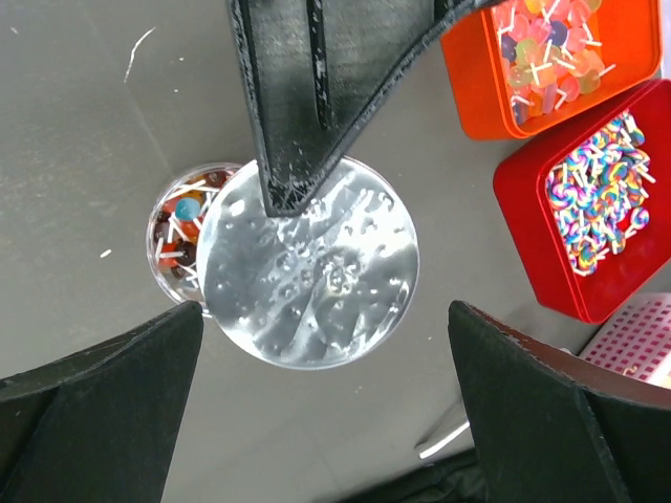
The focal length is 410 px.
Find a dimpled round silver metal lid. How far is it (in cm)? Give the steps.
Position in the image: (308, 290)
Edges: (197, 270), (418, 260)
Size in pixels = sqrt((418 - 197)^2 + (270 - 260)^2) = 221 px
Real size ≈ 8.3 cm
Distance from the camera = focal length * real size / size in pixels = 410 * 8.3 / 221 = 15.4 cm
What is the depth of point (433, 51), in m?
0.347
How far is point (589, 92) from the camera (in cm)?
40.3
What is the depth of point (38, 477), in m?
0.065
